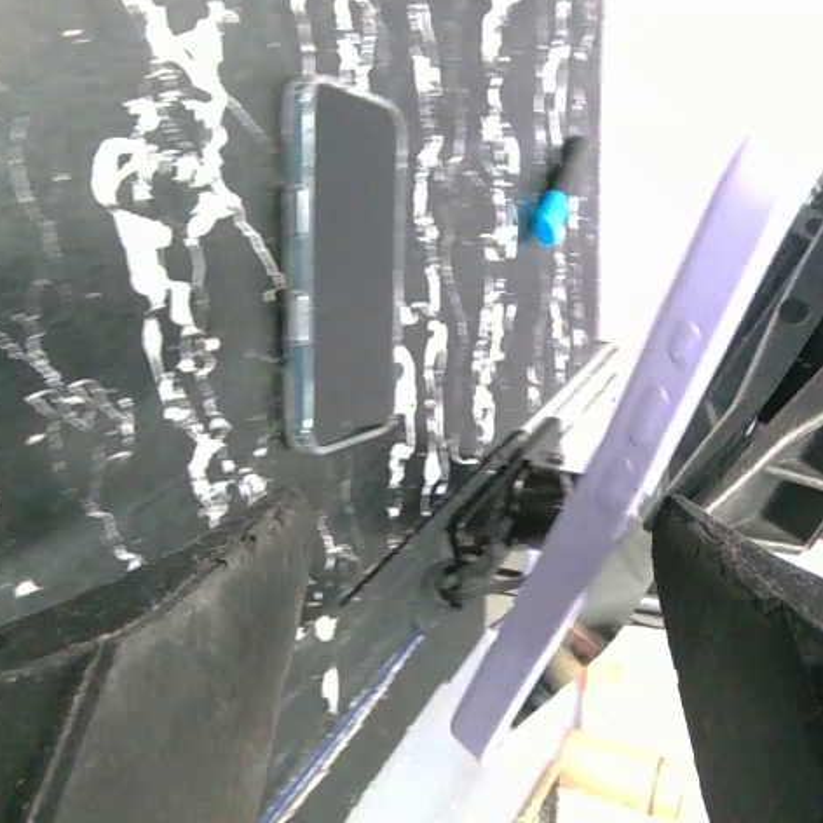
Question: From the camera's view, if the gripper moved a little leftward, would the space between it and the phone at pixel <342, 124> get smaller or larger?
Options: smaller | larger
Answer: smaller

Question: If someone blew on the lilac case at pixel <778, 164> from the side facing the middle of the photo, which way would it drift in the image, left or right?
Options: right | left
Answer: right

